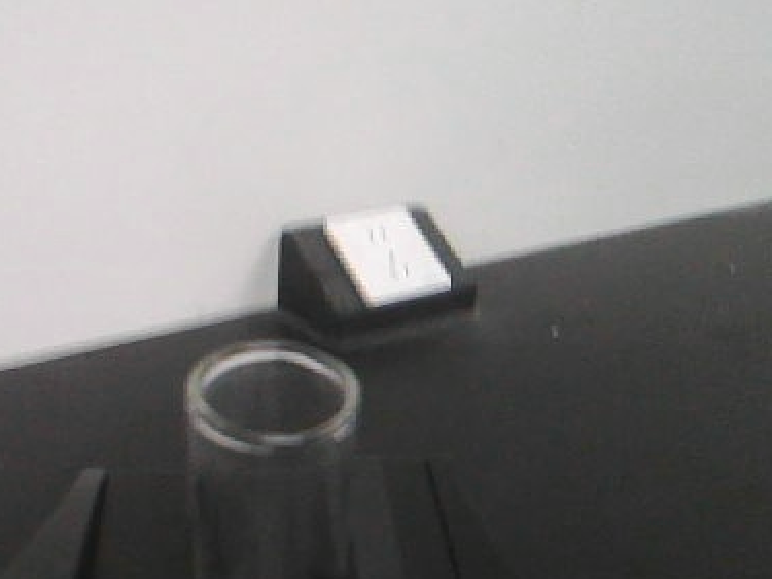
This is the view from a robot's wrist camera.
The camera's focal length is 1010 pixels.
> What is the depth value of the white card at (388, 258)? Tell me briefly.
In camera coordinates, the white card at (388, 258) has a depth of 835 mm.
